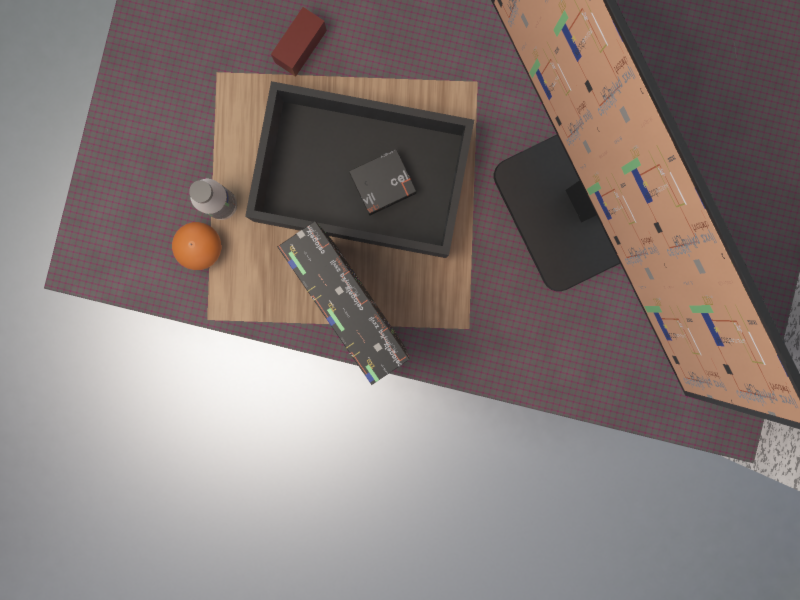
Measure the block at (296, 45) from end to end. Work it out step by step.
Physical span ≈ 9.1 cm
Edges: (282, 67), (315, 16)
Span in pixels = √((315 − 282)² + (67 − 16)²) = 61 px
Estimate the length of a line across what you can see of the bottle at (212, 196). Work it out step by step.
Physical span ≈ 4.5 cm
Edges: (205, 213), (219, 184)
Span in pixels = √((219 − 205)² + (213 − 184)²) = 32 px
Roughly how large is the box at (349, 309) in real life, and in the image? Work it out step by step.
Physical span ≈ 19.8 cm
Edges: (298, 233), (391, 370)
Span in pixels = √((391 − 298)² + (370 − 233)²) = 166 px
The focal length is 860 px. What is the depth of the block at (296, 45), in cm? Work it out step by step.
Depth = focal length × physical span ÷ span in pixels = 860 × 9.1 ÷ 61 = 128.3 cm
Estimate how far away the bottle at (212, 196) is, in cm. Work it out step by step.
Depth = focal length × physical span ÷ span in pixels = 860 × 4.5 ÷ 32 = 120.9 cm
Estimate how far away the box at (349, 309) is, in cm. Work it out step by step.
Depth = focal length × physical span ÷ span in pixels = 860 × 19.8 ÷ 166 = 102.6 cm
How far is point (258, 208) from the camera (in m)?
1.272
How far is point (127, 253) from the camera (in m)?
1.314
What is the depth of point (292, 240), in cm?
102.4
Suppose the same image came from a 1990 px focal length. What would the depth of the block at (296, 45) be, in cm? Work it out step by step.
Depth = focal length × physical span ÷ span in pixels = 1990 × 9.1 ÷ 61 = 296.9 cm
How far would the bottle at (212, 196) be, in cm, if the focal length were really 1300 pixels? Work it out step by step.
Depth = focal length × physical span ÷ span in pixels = 1300 × 4.5 ÷ 32 = 182.8 cm
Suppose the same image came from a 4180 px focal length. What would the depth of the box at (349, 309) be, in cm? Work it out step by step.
Depth = focal length × physical span ÷ span in pixels = 4180 × 19.8 ÷ 166 = 498.6 cm
